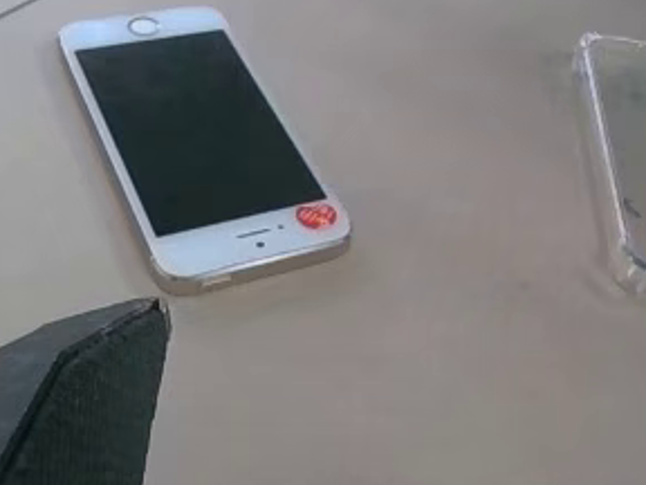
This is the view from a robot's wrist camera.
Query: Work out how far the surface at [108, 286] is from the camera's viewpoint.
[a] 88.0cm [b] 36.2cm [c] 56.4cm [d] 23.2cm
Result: d
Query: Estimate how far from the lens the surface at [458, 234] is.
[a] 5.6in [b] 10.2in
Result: b
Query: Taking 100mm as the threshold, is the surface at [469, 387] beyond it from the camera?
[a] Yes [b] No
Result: a
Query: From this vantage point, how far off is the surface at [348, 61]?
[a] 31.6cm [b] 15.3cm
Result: a
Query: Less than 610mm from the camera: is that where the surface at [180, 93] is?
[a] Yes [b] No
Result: a
